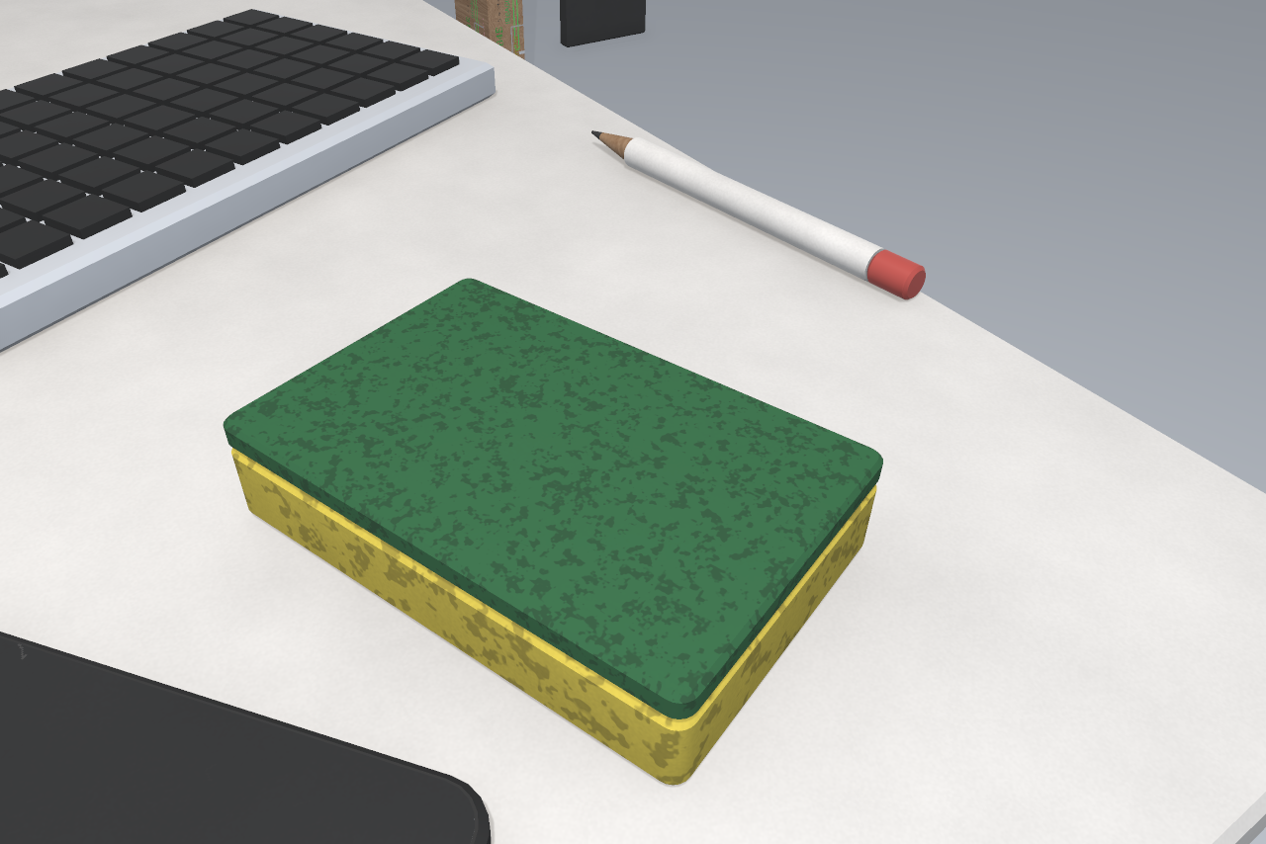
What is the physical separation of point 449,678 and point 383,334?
80mm

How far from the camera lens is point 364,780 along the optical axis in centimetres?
15.0

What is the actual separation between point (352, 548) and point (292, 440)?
24mm

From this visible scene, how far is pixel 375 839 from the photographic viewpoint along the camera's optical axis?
143 millimetres

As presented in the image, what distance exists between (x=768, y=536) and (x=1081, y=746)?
0.06m

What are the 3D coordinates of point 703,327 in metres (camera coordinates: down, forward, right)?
(-0.026, 0.266, 0.019)

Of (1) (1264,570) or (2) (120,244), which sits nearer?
(1) (1264,570)

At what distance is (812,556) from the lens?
16.9cm

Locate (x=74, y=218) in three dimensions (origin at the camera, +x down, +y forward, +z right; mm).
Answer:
(-56, 270, -154)

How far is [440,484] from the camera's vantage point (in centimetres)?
17.8

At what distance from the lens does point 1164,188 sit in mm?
1955

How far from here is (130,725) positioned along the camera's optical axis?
0.514 feet

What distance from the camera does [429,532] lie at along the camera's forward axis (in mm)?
169

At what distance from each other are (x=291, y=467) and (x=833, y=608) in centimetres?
10.6

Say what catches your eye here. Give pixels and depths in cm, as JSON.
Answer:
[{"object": "pen", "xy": [771, 216], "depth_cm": 30.1}]

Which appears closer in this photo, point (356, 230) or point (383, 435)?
point (383, 435)

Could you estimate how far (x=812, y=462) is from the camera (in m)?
0.18

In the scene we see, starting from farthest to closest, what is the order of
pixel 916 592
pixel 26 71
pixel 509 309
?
pixel 26 71
pixel 509 309
pixel 916 592
